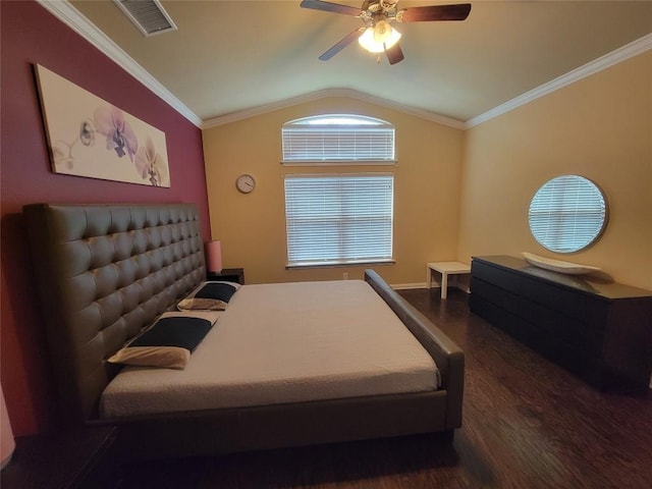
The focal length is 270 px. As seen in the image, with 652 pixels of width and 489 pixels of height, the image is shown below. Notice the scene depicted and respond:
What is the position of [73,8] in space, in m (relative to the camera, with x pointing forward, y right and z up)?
(1.48, -1.36, 1.27)

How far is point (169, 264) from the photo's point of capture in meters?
2.33

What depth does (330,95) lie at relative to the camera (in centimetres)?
388

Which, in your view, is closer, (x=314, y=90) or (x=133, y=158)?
(x=133, y=158)

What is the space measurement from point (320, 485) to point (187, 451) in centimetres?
70

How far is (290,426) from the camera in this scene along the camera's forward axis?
144 cm

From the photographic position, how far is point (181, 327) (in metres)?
1.78

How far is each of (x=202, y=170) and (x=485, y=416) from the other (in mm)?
3932

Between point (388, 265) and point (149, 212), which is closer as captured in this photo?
point (149, 212)

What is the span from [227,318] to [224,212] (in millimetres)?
2124

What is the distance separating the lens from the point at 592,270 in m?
2.35

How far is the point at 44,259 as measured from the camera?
4.00 feet

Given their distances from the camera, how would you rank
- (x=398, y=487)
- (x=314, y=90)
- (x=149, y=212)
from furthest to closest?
(x=314, y=90) > (x=149, y=212) > (x=398, y=487)

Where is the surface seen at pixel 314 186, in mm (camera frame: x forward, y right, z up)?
(4055, -173, 851)

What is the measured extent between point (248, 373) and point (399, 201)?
3429 mm

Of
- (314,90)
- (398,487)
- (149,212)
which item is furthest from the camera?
(314,90)

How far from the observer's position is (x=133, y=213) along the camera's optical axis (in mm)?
1853

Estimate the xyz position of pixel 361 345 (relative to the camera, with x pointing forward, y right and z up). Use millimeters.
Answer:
(1710, 219, -632)

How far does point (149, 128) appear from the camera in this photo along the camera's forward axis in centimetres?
233

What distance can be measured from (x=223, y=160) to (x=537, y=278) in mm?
3889

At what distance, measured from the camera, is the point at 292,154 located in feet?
13.0

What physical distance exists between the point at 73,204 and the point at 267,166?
2.70 m

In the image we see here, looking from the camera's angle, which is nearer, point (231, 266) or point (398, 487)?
point (398, 487)
